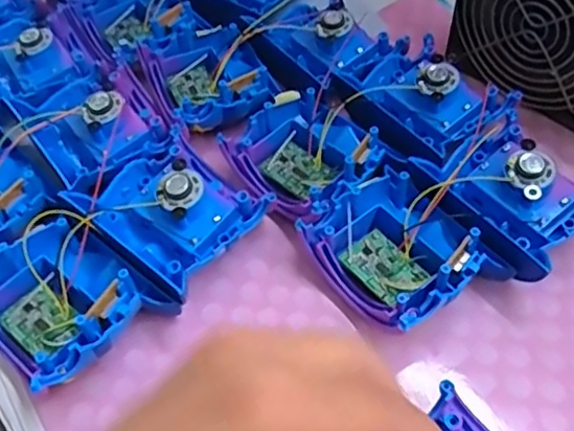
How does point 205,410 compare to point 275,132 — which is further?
point 275,132

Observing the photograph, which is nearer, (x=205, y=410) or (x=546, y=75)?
(x=205, y=410)

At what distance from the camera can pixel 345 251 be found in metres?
0.357

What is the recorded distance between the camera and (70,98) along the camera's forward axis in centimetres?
42.2

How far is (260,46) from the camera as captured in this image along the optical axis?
0.451 m

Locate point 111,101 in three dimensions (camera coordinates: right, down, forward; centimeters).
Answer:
(-10.8, -7.0, 39.5)

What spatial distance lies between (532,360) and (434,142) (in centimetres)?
14.5

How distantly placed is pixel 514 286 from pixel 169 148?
0.216 metres

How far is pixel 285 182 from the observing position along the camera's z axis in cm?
38.6

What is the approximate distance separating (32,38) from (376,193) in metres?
0.256

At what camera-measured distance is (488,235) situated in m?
0.334

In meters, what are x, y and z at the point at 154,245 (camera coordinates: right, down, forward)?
(-0.076, 0.017, 0.367)

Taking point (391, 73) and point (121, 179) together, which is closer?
point (121, 179)

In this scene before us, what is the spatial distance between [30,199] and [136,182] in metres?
0.059

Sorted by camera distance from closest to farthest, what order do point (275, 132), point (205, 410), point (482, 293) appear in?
point (205, 410) < point (482, 293) < point (275, 132)

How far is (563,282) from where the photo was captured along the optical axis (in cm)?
35.8

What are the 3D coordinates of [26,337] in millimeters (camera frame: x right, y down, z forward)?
(-132, 62, 326)

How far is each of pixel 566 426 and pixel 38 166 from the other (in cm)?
33.0

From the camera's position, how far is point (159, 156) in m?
0.393

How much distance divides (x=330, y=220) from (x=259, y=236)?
47 mm

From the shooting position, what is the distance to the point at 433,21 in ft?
1.710

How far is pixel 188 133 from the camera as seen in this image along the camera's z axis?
41.2cm

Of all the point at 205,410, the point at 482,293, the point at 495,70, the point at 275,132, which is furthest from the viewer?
the point at 495,70
